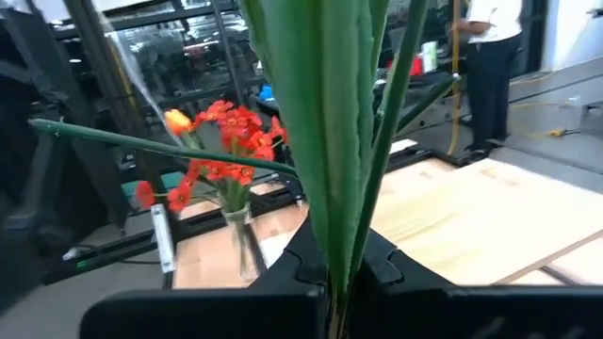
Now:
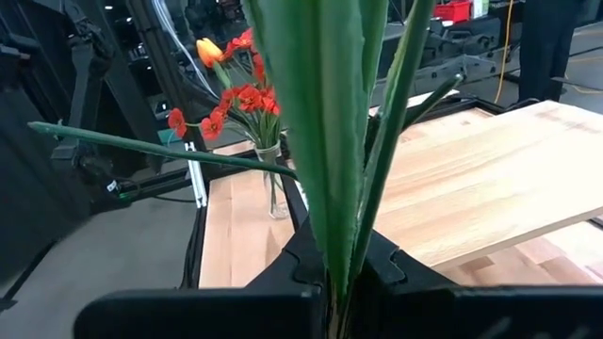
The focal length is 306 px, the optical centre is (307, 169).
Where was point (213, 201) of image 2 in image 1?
[180, 265]
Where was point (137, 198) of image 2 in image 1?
[97, 265]
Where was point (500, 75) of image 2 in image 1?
[453, 121]
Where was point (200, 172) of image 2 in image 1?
[167, 231]
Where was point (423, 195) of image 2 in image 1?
hidden
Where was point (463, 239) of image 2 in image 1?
hidden
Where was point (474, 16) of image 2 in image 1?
[425, 70]
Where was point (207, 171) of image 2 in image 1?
[174, 231]
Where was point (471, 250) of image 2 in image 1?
hidden
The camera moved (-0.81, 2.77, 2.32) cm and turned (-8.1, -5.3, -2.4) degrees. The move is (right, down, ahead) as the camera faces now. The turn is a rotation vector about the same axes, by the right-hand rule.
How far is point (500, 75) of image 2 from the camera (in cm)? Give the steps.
Match in image 1: (453, 121)
Lens distortion: small
Without the rotation = (453, 121) rotated by (8.1, 5.3, 2.4) degrees = (498, 79)
Disparity in y = 79 - 75 = 4 px, too small to triangulate
Estimated depth ≈ 320.3 cm
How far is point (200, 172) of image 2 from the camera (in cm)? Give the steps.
Match in image 1: (167, 231)
Lens distortion: small
Without the rotation = (167, 231) rotated by (8.1, 5.3, 2.4) degrees = (201, 180)
Disparity in y = 180 - 172 = 8 px, too small to triangulate
Estimated depth ≈ 67.9 cm
